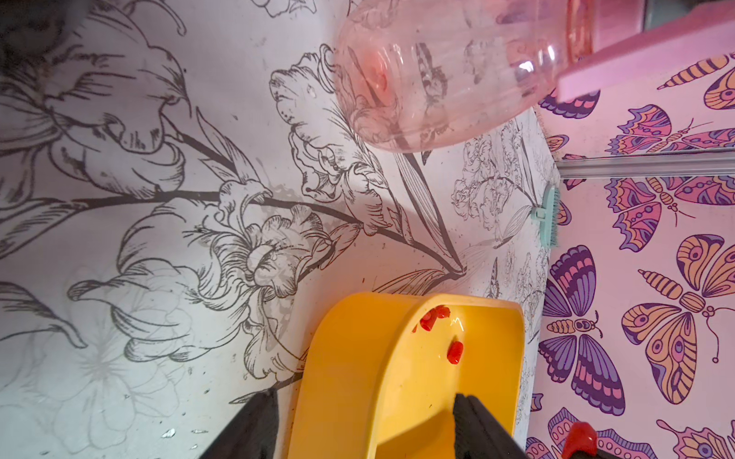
Going by depth from the camera, is the point at (721,76) the nearer one relative to the point at (94,320)? no
Going by depth from the camera, is the point at (150,41) the nearer one relative to the point at (306,53)? yes
Going by depth from the camera, is the point at (176,81) the nearer one relative to the point at (527,406)? yes
How far away from the viewer does the point at (118,259) sit, in mm? No need to be exact. 112 mm
